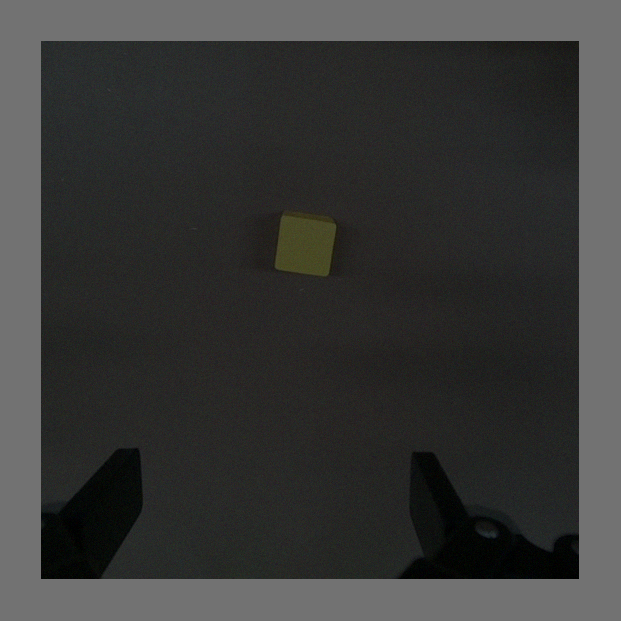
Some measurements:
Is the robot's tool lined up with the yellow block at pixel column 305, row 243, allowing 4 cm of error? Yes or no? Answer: no
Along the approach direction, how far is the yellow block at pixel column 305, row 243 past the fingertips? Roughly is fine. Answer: 25 cm
